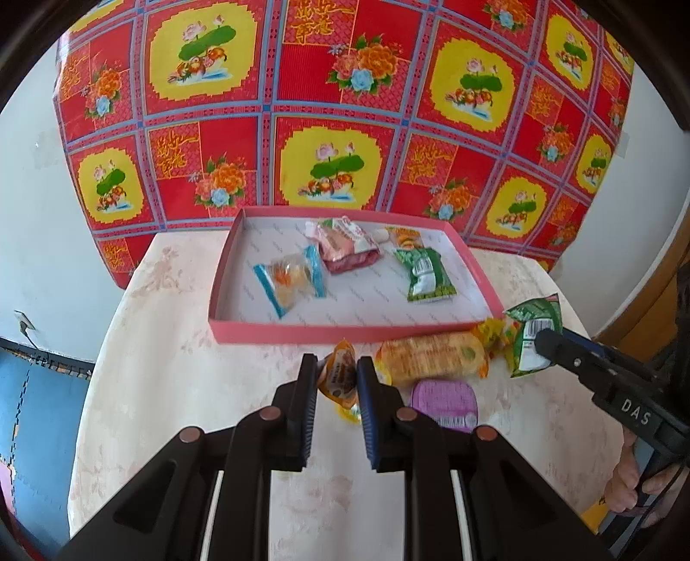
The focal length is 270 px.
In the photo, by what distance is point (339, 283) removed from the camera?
270 millimetres

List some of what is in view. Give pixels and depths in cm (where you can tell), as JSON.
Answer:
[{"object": "purple tin", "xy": [444, 406], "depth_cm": 17.6}, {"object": "pink tray", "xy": [345, 335]}, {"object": "small orange jelly cup", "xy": [339, 376], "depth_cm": 10.8}, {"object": "long orange cracker pack", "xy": [431, 358], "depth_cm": 19.6}, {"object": "blue-edged candy pack", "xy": [288, 279], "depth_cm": 23.0}, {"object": "green bag", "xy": [533, 335], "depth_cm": 14.4}]

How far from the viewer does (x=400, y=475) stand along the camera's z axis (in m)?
0.15

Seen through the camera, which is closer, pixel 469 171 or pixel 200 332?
pixel 200 332

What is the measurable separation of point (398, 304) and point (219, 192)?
0.789 ft

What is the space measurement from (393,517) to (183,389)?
0.599 feet

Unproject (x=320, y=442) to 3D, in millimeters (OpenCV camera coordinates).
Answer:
(-10, 104, 165)

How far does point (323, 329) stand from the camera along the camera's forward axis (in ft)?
0.65

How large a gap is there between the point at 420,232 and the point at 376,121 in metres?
0.16

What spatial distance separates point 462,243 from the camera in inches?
12.10

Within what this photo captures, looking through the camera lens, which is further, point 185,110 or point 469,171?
point 469,171

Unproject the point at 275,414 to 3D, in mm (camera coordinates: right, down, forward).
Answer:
(-19, 39, 77)

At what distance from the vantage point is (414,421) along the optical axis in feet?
0.24

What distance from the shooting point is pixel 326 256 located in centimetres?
26.5

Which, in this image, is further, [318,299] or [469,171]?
[469,171]

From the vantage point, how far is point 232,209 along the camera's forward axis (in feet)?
0.98

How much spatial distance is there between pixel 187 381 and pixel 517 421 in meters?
0.29

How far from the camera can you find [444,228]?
34.2cm
